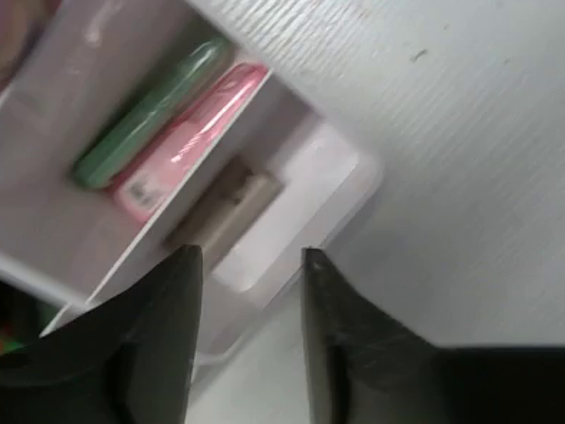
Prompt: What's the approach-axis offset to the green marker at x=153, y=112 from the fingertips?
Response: About 9.3 cm, forward only.

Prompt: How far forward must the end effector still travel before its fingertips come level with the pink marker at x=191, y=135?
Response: 9.2 cm in the pointing direction.

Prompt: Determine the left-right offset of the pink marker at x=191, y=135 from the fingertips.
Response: Roughly 2.8 cm left for the pink marker at x=191, y=135.

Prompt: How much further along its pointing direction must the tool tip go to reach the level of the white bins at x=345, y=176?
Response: 8.5 cm from the fingertips.

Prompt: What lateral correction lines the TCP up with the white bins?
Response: Roughly 3.9 cm right.

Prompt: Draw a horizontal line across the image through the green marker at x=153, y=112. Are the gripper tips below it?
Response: Yes.

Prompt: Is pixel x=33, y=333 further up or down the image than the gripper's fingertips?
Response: In the image, pixel x=33, y=333 appears further down.

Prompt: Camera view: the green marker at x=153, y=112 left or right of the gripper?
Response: I'd say left.

